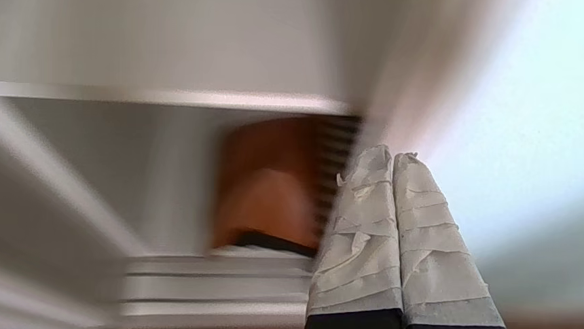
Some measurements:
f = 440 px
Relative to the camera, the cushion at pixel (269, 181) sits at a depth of 65.7 cm.
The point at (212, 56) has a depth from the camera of 36.0 cm.
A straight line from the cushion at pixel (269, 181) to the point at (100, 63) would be 33.6 cm long.
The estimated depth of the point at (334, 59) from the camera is 35.7 cm.
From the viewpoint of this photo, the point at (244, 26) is 37.3 cm away.
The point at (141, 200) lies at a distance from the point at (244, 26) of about 34.8 cm.
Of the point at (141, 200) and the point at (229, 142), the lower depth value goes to the point at (141, 200).
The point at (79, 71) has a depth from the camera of 35.4 cm.
